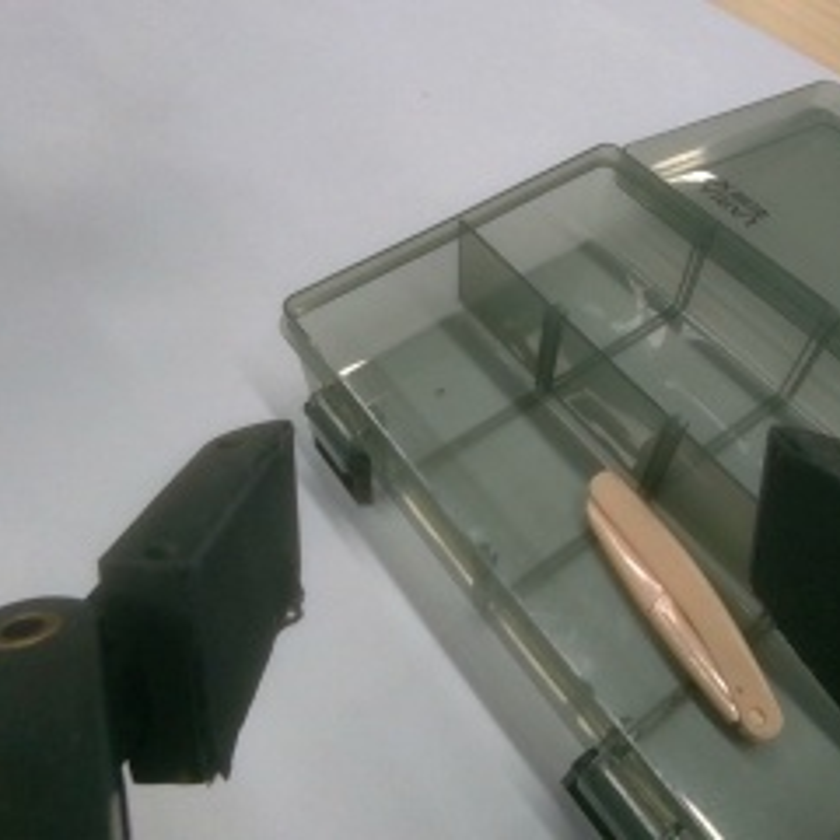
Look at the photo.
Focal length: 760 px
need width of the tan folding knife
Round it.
2 cm.
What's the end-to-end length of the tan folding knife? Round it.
8 cm.
